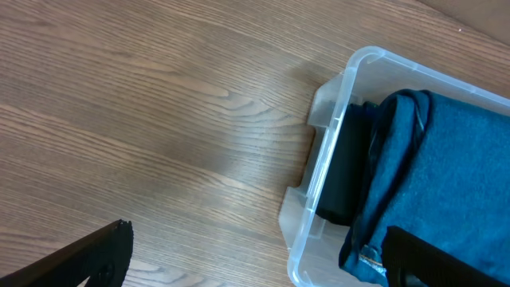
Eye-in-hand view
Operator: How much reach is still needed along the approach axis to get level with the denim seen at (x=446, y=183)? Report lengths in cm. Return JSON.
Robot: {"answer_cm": 17.0}
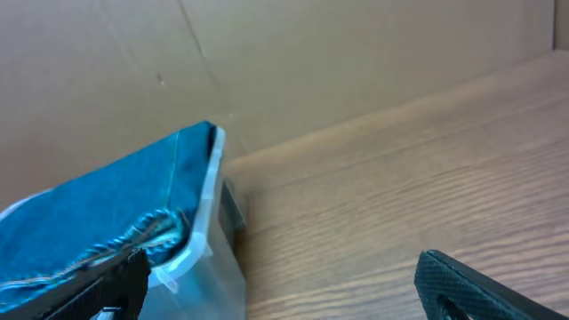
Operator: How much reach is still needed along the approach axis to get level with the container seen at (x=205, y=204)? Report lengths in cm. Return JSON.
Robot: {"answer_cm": 16.3}
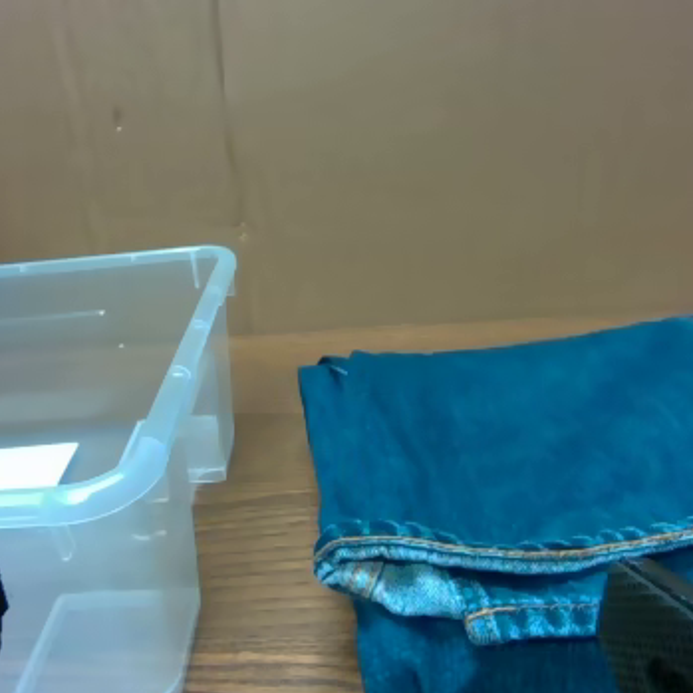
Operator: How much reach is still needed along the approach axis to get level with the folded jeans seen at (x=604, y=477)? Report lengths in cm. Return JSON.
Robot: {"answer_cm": 17.9}
